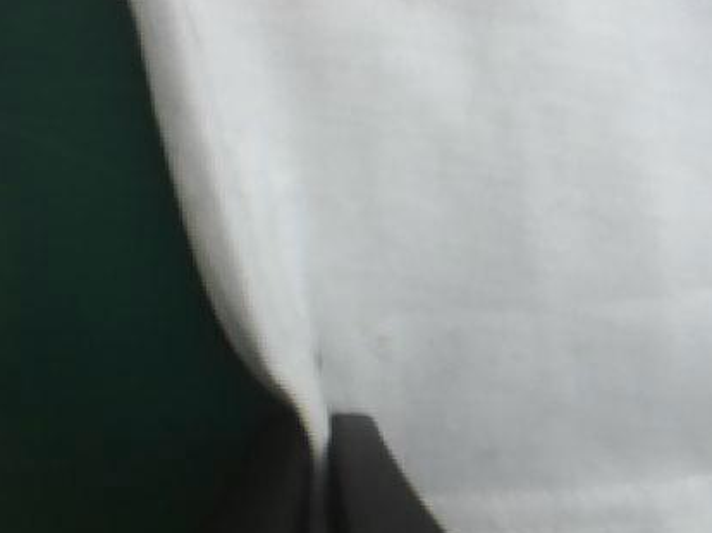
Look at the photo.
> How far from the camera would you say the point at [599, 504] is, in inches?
5.0 in or so.
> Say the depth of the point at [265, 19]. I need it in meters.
That's 0.115 m.
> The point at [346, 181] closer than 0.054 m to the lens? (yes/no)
No.
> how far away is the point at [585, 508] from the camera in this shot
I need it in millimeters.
About 127 mm from the camera.
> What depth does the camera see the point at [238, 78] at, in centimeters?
Roughly 11.4 cm.
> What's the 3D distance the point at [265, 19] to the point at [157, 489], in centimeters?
Looks like 6.6 cm.
